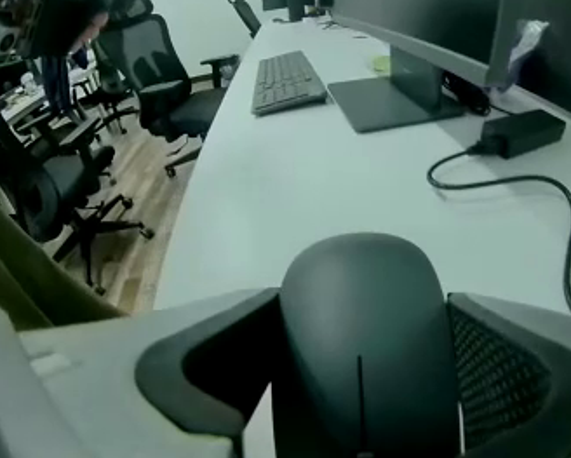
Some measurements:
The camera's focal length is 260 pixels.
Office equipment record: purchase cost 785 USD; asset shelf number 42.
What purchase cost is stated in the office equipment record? The stated purchase cost is 785 USD.
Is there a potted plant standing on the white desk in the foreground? No, there is no potted plant standing on that desk.
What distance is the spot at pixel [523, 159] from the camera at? The spot at pixel [523, 159] sits about 22.3 centimeters away.
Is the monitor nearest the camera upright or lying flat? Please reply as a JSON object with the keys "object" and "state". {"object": "monitor", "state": "upright"}
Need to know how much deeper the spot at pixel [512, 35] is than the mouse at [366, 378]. About 2.2 centimeters further away.
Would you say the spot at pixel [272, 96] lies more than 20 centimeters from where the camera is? Yes.
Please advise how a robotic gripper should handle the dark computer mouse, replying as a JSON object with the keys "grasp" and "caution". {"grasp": "Hold the mouse gently by its two opposite sides.", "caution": "Avoid squeezing hard or pressing on the buttons."}
